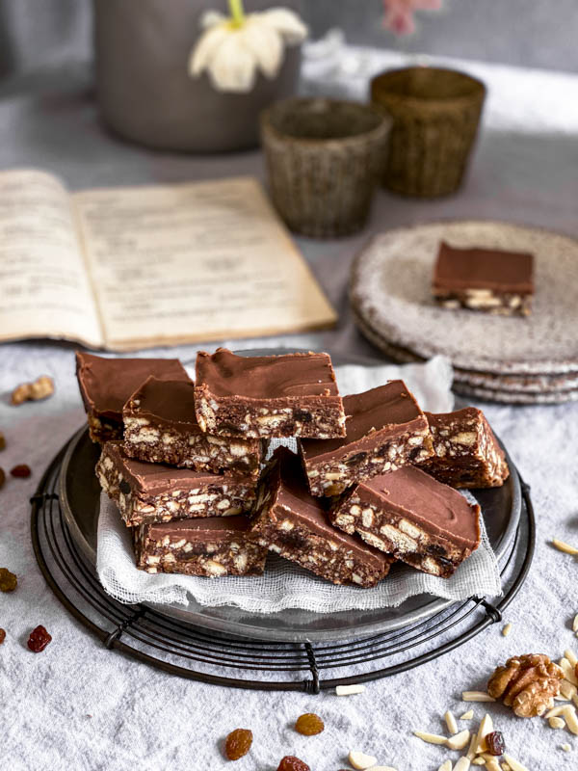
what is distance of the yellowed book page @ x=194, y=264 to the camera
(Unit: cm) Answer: 89.9
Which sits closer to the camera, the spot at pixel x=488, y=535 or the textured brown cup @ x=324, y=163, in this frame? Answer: spot at pixel x=488, y=535
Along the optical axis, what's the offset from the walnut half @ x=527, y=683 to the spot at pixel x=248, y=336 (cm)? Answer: 26.4
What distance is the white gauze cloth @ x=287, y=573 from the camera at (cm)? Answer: 59.5
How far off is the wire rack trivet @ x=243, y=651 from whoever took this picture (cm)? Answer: 58.3
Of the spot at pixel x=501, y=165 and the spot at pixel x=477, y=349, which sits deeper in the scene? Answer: spot at pixel x=501, y=165
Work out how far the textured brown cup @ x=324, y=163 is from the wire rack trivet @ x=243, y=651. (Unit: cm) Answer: 41.2
